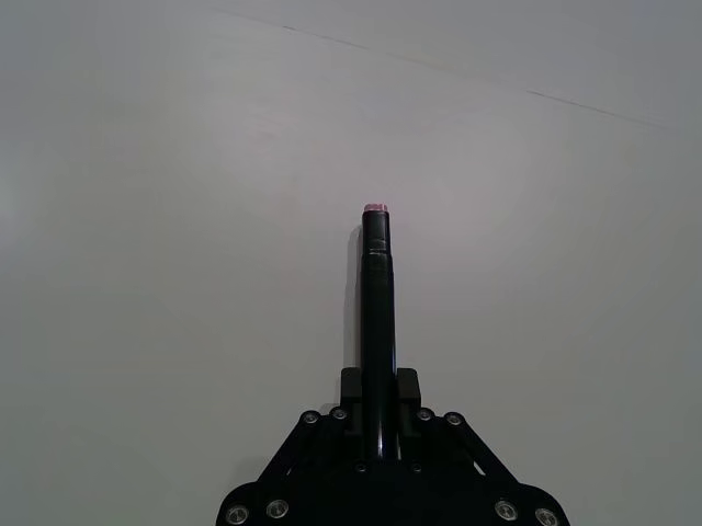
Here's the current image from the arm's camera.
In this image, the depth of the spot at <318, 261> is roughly 0.209 m.
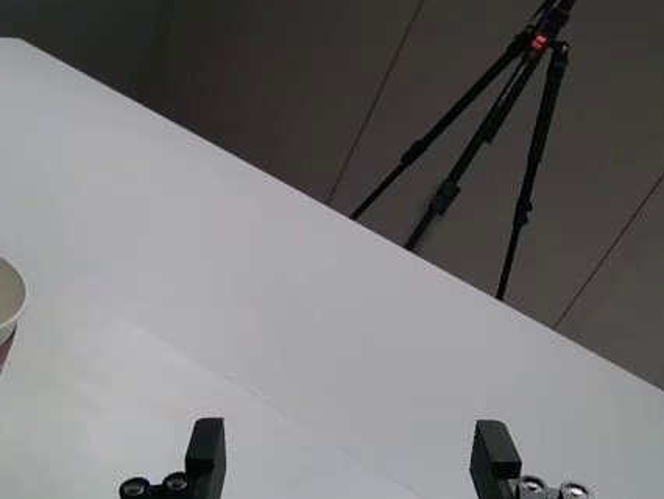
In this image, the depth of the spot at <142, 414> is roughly 0.480 m.
